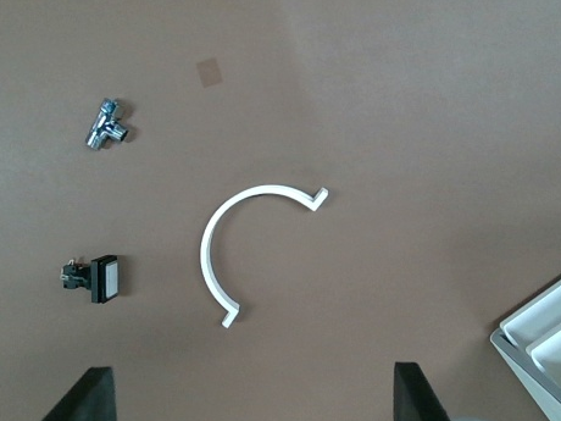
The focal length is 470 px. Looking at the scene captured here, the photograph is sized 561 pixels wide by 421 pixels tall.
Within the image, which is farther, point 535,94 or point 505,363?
point 505,363

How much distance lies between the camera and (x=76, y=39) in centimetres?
53.6

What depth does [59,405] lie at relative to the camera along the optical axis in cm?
12.6

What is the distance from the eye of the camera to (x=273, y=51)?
536 mm

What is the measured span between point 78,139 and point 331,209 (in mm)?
306

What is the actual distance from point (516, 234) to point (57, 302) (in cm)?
55.5

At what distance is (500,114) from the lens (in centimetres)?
54.3

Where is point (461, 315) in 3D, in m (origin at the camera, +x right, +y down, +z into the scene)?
(0.219, 0.127, 0.571)

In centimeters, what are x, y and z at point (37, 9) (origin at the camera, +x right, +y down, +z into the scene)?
(-27.8, -23.0, 53.2)

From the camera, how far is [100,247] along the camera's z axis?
1.852 feet

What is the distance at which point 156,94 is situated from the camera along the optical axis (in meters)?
0.543

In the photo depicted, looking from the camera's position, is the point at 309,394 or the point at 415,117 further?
the point at 309,394

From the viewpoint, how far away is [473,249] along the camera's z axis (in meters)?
0.562

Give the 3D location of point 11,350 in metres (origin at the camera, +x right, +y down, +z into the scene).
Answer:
(-0.327, 0.170, 0.580)

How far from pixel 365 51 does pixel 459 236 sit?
243 millimetres

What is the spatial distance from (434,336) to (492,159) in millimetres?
223

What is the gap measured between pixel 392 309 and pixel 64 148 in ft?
1.419

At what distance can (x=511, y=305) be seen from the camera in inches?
22.41

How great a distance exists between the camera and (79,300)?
572 mm

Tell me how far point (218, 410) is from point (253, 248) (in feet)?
0.679
